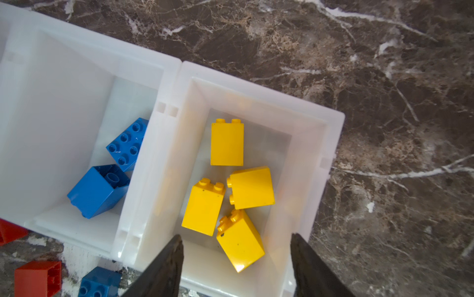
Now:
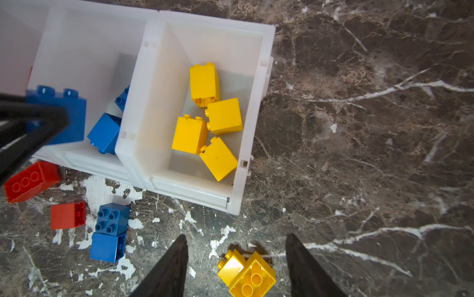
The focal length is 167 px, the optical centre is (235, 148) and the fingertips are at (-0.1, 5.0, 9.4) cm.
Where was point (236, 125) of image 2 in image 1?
[268, 204]
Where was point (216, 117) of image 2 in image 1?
[242, 193]
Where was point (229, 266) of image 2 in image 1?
out of view
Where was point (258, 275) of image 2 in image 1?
out of view
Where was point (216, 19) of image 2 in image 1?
[262, 88]
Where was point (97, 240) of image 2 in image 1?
out of view
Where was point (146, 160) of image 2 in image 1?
[150, 254]
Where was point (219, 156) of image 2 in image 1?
[241, 242]
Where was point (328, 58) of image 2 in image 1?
[373, 123]
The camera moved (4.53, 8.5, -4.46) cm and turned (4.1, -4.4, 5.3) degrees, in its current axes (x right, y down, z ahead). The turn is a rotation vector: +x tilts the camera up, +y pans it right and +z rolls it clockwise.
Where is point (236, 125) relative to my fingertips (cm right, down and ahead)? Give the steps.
Match in image 1: (268, 204)
Lens distortion: small
Corrected for the turn = (268, 204) rotated by (-4.1, 4.4, -5.3) degrees = (289, 215)
Parallax in y = 215 - 125 = 90 px
Pixels from centre = 215 - 148 = 67 px
Depth = (focal length * move down - pixels from centre * move ahead) / parallax = (167 * 8.5 - 67 * (-4.46)) / 90 = (1419.5 - (-298.82)) / 90 = 1718.32 / 90 = 19.1 cm
Right of the camera = (x - centre x) * depth / focal length = (236 - 235) * 19.1 / 167 = 0.1 cm
Down from the camera = (y - centre y) * depth / focal length = (125 - 148) * 19.1 / 167 = -2.6 cm
Offset = (right, down, depth) - fingertips = (0.1, -2.6, 19.1) - (-0.1, 5.0, 9.4) = (0.2, -7.6, 9.7) cm
Between the fingers? no
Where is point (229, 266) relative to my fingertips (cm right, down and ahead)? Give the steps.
Match in image 1: out of view, so can't triangulate
Estimated depth ~ 20.4 cm
Right of the camera ~ -0.8 cm
Down from the camera ~ 13.5 cm
Offset = (right, down, depth) - fingertips = (-0.8, 13.5, 20.4) - (-0.1, 5.0, 9.4) = (-0.7, 8.5, 11.0) cm
Between the fingers? no
